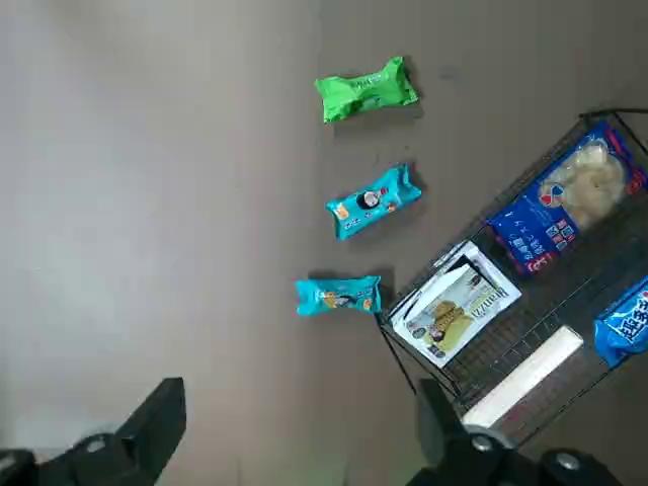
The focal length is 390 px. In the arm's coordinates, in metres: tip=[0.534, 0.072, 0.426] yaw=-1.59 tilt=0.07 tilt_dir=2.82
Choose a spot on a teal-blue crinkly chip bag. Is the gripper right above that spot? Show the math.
Teal-blue crinkly chip bag: pixel (354, 212)
Spot straight below the gripper: (326, 228)
Gap right in the picture ≈ 0.039 m
Gap up in the picture ≈ 0.027 m
Picture right, in the arm's axes = (cos(yaw), sin(yaw)) = (cos(-1.59), sin(-1.59)) = (-0.019, -1.000)
Picture up, in the arm's axes = (-sin(yaw), cos(yaw)) = (1.000, -0.019)
Move = gap right × picture right + gap up × picture up = 0.039 × (-0.019, -1.000) + 0.027 × (1.000, -0.019) = (0.026, -0.040) m
Target = tip + move = (0.534, 0.072) + (0.026, -0.040) = (0.560, 0.032) m
Length of the move = √(0.026² + (-0.040)²) = 0.048 m
Lined up (within 0.02 m)? 0.048 ≥ 0.02, so no
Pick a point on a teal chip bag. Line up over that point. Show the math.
Teal chip bag: pixel (320, 296)
Spot straight below the gripper: (326, 228)
Gap right in the picture ≈ -0.008 m
Gap up in the picture ≈ -0.090 m
Picture right, in the arm's axes = (cos(yaw), sin(yaw)) = (cos(-1.59), sin(-1.59)) = (-0.019, -1.000)
Picture up, in the arm's axes = (-sin(yaw), cos(yaw)) = (1.000, -0.019)
Move = gap right × picture right + gap up × picture up = -0.008 × (-0.019, -1.000) + (-0.090) × (1.000, -0.019) = (-0.090, 0.010) m
Target = tip + move = (0.534, 0.072) + (-0.090, 0.010) = (0.444, 0.082) m
Length of the move = √((-0.090)² + 0.010²) = 0.091 m
Lined up before moving (within 0.02 m)? 0.091 ≥ 0.02, so no
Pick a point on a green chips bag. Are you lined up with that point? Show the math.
Green chips bag: pixel (383, 88)
Spot straight below the gripper: (326, 228)
Gap right in the picture ≈ 0.074 m
Gap up in the picture ≈ 0.184 m
Picture right, in the arm's axes = (cos(yaw), sin(yaw)) = (cos(-1.59), sin(-1.59)) = (-0.019, -1.000)
Picture up, in the arm's axes = (-sin(yaw), cos(yaw)) = (1.000, -0.019)
Move = gap right × picture right + gap up × picture up = 0.074 × (-0.019, -1.000) + 0.184 × (1.000, -0.019) = (0.183, -0.077) m
Target = tip + move = (0.534, 0.072) + (0.183, -0.077) = (0.717, -0.005) m
Length of the move = √(0.183² + (-0.077)²) = 0.199 m
Lined up (within 0.02 m)? 0.199 ≥ 0.02, so no
